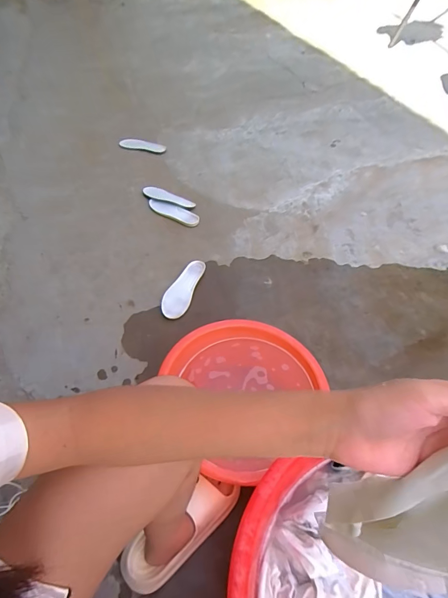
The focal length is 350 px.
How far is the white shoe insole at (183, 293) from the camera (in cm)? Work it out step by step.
Opposite edges: (197, 260), (167, 319)
True span ~ 20.2 cm
Apparent span = sqrt((197 - 167)**2 + (319 - 260)**2) = 66 px
Distance = focal length * true span / apparent span = 350 * 20.2 / 66 = 107.1 cm
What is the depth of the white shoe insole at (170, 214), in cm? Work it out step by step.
Opposite edges: (148, 201), (199, 223)
True span ~ 20.6 cm
Apparent span = sqrt((199 - 148)**2 + (223 - 201)**2) = 56 px
Distance = focal length * true span / apparent span = 350 * 20.6 / 56 = 128.8 cm
